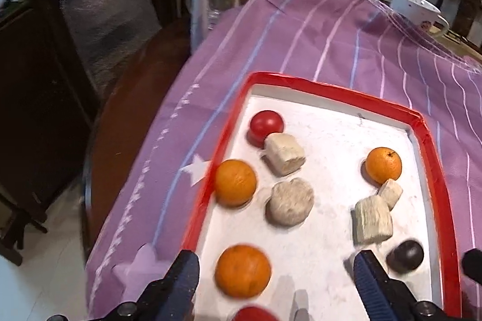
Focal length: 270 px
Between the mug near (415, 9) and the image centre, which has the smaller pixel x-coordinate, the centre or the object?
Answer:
The centre.
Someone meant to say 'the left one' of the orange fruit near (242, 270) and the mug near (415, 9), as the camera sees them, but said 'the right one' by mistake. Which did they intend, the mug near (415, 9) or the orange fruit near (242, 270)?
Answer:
The orange fruit.
